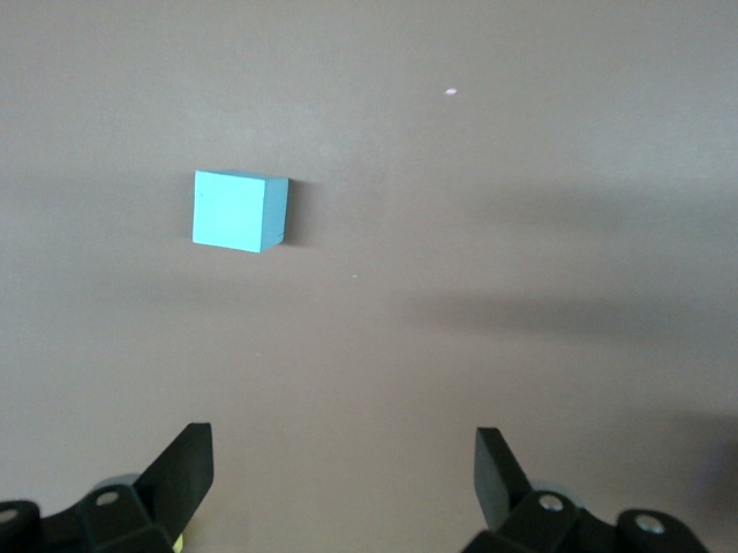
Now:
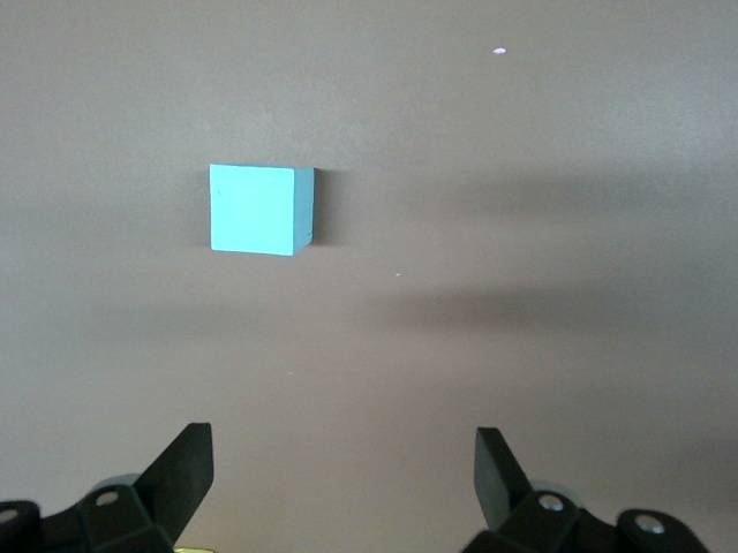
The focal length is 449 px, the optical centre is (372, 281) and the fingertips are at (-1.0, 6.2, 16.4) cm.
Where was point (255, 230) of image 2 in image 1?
[229, 229]
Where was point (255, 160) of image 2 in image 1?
[239, 168]
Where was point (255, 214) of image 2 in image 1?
[230, 216]
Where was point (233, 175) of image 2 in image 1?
[215, 181]
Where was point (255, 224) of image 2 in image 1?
[230, 224]
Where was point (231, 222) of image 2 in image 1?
[211, 221]
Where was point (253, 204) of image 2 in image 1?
[229, 207]
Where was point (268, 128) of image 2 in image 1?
[251, 141]
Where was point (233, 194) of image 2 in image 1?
[214, 197]
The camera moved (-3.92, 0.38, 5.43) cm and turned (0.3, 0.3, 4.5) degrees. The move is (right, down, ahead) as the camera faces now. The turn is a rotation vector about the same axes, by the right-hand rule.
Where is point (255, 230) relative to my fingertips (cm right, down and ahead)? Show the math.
Same point in image 1: (229, 229)
Lens distortion: small
With the camera's turn undone = (229, 229) rotated by (-0.3, -0.3, -4.5) degrees = (223, 243)
Disparity in x = 223 - 255 = -32 px
Pixels from centre = 223 - 372 = -149 px
Depth = (focal length × move right - pixels from centre × move ahead) / disparity = (449 × (-3.92) - (-149) × 5.43) / (-32) = (-1760.08 - (-809.07)) / (-32) = -951.01 / (-32) = 29.7 cm
Right of the camera = (x - centre x) × depth / focal length = (255 - 372) × 29.7 / 449 = -7.7 cm
Down from the camera = (y - centre y) × depth / focal length = (230 - 281) × 29.7 / 449 = -3.4 cm
From the fingertips = (right, down, depth) - fingertips = (-7.7, -3.4, 29.7) - (-1.0, 6.2, 16.4) = (-6.7, -9.6, 13.3) cm
Between the fingers? no
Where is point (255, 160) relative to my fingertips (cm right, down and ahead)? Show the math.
Same point in image 1: (239, 168)
Lens distortion: small
With the camera's turn undone = (239, 168) rotated by (-0.3, -0.3, -4.5) degrees = (228, 181)
Disparity in x = 228 - 255 = -27 px
Pixels from centre = 228 - 372 = -144 px
Depth = (focal length × move right - pixels from centre × move ahead) / disparity = (449 × (-3.92) - (-144) × 5.43) / (-27) = (-1760.08 - (-781.92)) / (-27) = -978.16 / (-27) = 36.2 cm
Right of the camera = (x - centre x) × depth / focal length = (255 - 372) × 36.2 / 449 = -9.4 cm
Down from the camera = (y - centre y) × depth / focal length = (160 - 281) × 36.2 / 449 = -9.8 cm
From the fingertips = (right, down, depth) - fingertips = (-9.4, -9.8, 36.2) - (-1.0, 6.2, 16.4) = (-8.4, -16.0, 19.8) cm
Between the fingers? no
